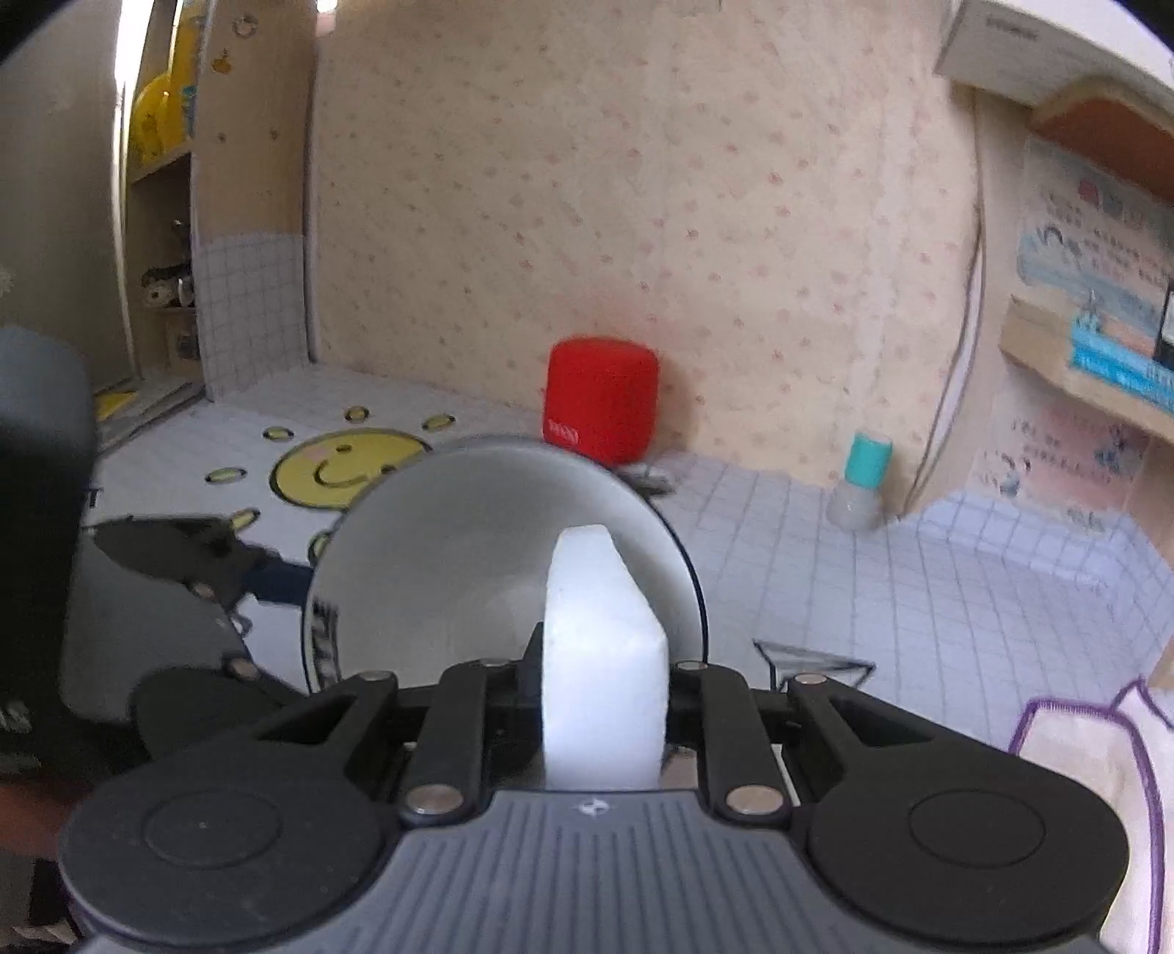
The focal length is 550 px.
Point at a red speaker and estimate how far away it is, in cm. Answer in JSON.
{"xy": [601, 382], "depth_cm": 34.1}
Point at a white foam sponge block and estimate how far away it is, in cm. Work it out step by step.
Location: (605, 647)
Edges: (542, 656), (668, 660)
Apparent size = √((668 − 542)² + (660 − 656)²) = 126 px
Physical size ≈ 1.9 cm
Distance = focal length × physical size / apparent size = 550 × 1.9 / 126 = 8.3 cm
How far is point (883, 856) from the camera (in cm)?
4.2
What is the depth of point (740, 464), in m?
0.396
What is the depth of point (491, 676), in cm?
9.7
